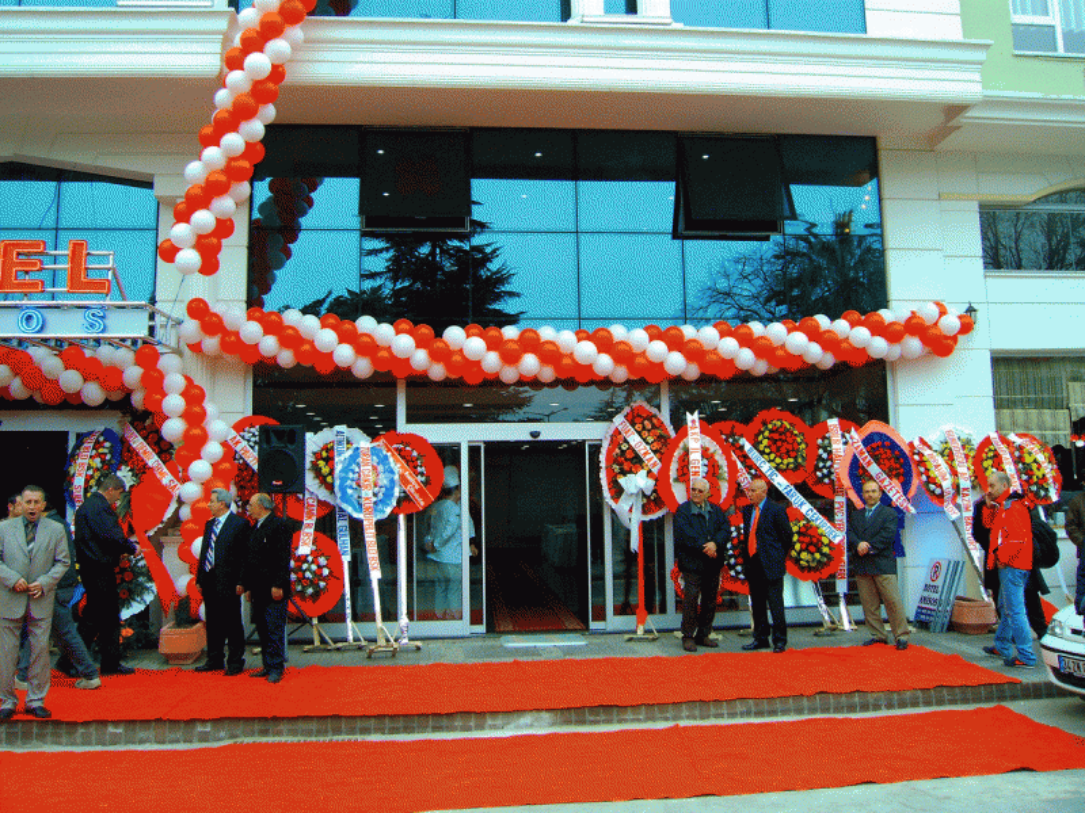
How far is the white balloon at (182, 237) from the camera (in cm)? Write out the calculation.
Edges: (169, 235), (196, 235)
Real span ≈ 26.4 cm
Span in pixels = 196 − 169 = 27 px
Focal length ≈ 840 px
Depth = focal length × real span / span in pixels = 840 × 26.4 / 27 = 821.3 cm
